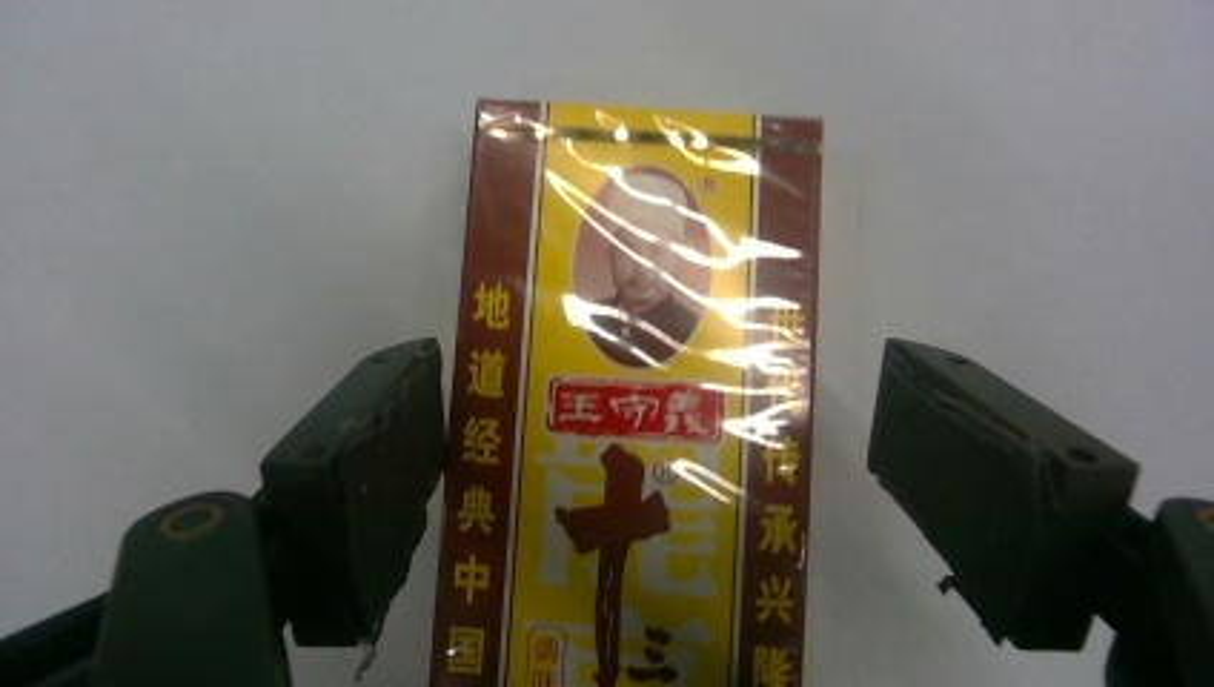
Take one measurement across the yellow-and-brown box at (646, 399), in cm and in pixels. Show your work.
True size ≈ 5.0 cm
Edge pixels: (452, 391), (810, 406)
Size in pixels = √((810 - 452)² + (406 - 391)²) = 358 px
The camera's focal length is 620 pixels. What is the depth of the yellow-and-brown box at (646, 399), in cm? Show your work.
Depth = focal length × true size / size in pixels = 620 × 5.0 / 358 = 8.7 cm
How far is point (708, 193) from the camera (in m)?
0.088
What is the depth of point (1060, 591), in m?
0.065
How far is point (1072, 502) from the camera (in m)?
0.062
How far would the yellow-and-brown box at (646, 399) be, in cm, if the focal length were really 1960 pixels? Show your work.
Depth = focal length × true size / size in pixels = 1960 × 5.0 / 358 = 27.4 cm
